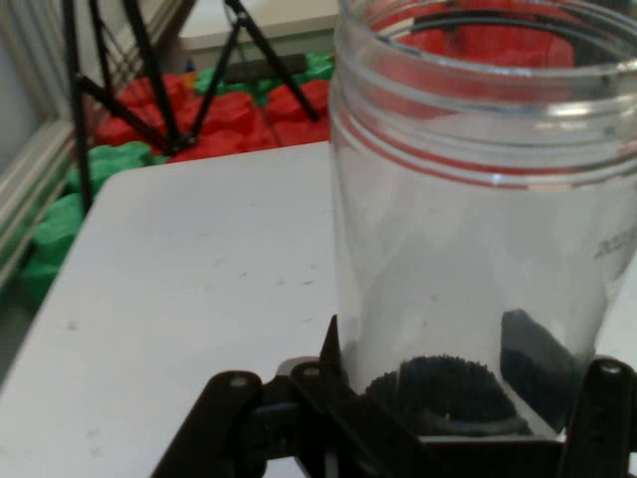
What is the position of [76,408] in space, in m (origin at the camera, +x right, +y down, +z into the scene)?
(-0.184, 0.129, 0.463)

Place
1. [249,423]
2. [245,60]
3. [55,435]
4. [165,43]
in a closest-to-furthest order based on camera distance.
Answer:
[249,423] → [55,435] → [245,60] → [165,43]

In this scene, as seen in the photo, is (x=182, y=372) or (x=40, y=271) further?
(x=40, y=271)

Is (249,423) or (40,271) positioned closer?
(249,423)

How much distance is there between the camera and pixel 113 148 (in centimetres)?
96.3

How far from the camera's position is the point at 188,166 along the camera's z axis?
774 millimetres

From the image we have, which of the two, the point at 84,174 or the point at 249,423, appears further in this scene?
the point at 84,174

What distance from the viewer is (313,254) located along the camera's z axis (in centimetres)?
57.7

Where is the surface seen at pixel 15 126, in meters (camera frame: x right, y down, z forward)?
(-0.465, -0.173, 0.934)

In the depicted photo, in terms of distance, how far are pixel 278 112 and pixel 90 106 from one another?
1.103 ft

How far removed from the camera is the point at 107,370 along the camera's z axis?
0.491 m

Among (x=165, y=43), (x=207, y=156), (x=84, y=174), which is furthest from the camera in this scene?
(x=165, y=43)

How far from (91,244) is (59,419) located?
24.0cm

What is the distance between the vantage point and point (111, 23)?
137.3 cm

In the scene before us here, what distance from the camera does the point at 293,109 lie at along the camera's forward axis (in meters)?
1.006

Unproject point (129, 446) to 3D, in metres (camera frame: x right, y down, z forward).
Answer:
(-0.132, 0.146, 0.427)

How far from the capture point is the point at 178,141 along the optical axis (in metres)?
0.916

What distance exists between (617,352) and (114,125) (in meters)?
0.882

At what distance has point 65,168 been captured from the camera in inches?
37.02

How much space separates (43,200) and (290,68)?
519mm

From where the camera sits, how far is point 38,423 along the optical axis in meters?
0.456

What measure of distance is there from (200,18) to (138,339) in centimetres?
102.5

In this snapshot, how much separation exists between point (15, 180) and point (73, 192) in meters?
0.087
